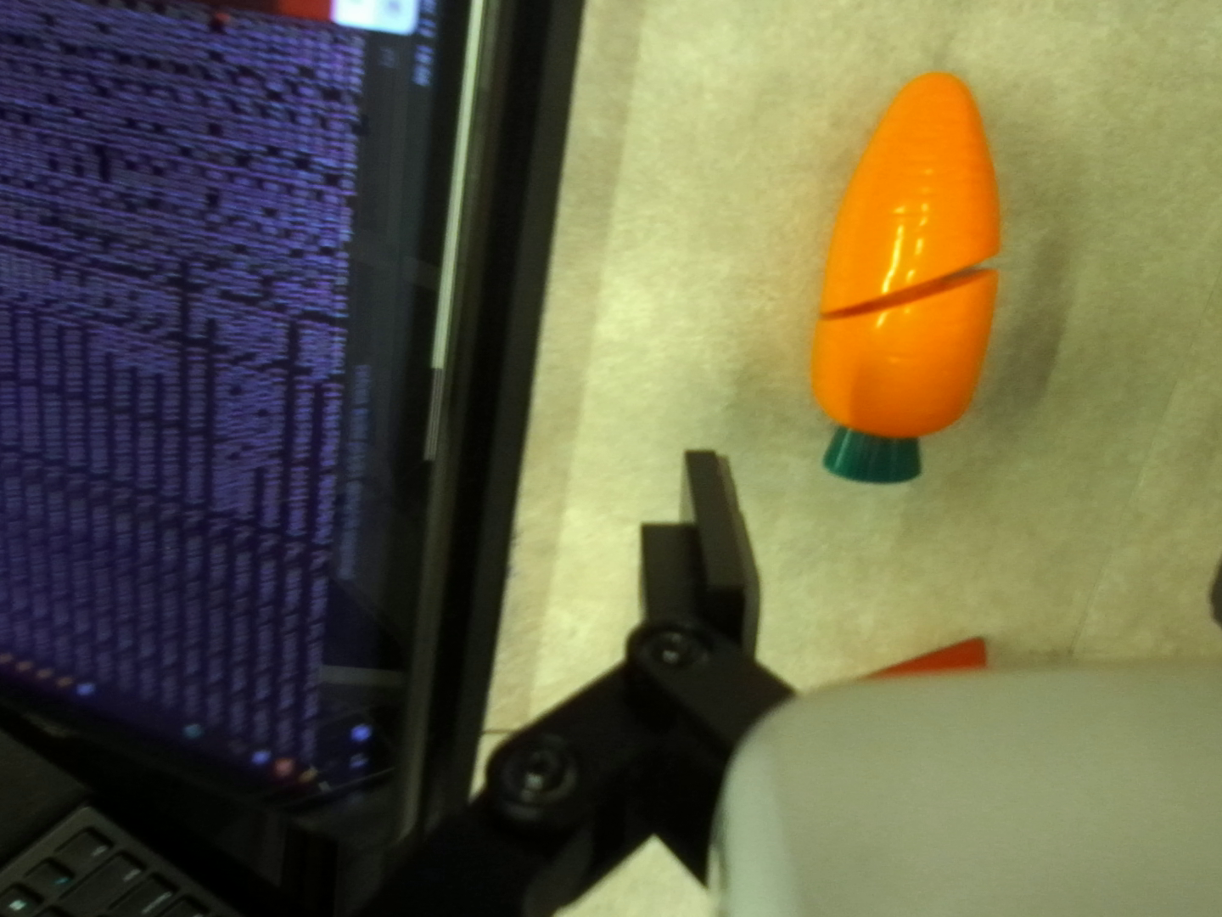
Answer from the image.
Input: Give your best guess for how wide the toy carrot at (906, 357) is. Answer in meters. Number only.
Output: 0.034
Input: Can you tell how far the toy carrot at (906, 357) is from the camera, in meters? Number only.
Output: 0.179
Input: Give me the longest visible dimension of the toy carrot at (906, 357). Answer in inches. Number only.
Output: 3.3
